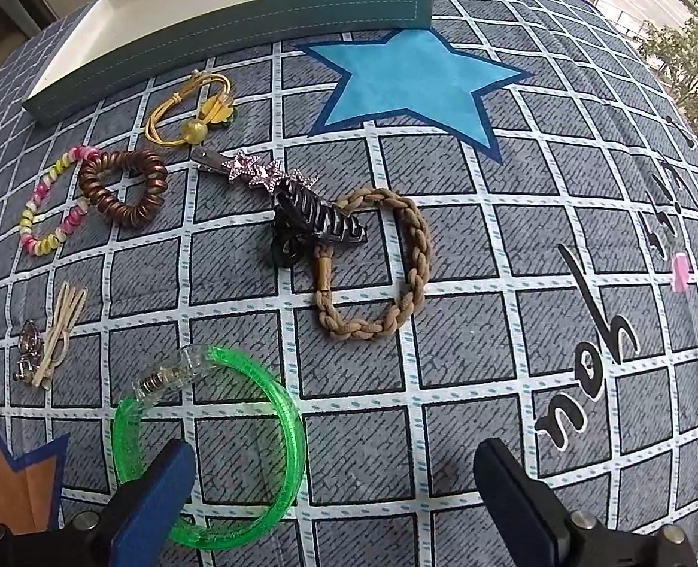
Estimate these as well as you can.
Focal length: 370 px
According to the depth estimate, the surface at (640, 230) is fourteen centimetres from the camera.
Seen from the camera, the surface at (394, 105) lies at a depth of seventeen centimetres.
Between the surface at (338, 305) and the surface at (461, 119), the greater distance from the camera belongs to the surface at (461, 119).
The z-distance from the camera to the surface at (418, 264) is thirteen centimetres.
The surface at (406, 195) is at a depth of fifteen centimetres.
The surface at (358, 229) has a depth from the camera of fourteen centimetres.
